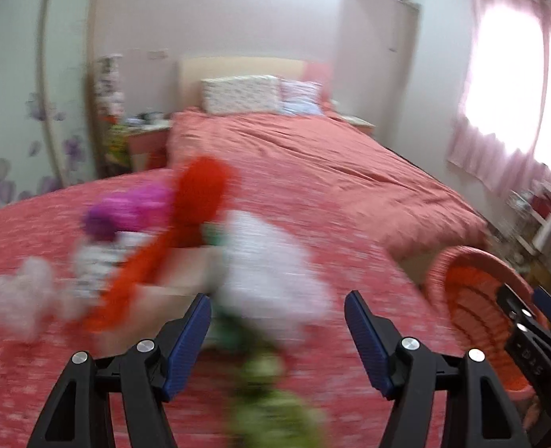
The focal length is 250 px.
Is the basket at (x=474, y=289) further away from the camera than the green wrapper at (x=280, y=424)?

Yes.

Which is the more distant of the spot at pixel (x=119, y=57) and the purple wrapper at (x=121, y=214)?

spot at pixel (x=119, y=57)

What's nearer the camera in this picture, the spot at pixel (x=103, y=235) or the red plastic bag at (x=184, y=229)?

red plastic bag at (x=184, y=229)

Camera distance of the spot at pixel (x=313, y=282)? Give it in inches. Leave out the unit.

8.0

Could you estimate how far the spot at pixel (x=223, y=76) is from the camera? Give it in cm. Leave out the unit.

189.2

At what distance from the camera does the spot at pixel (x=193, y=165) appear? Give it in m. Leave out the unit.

0.182

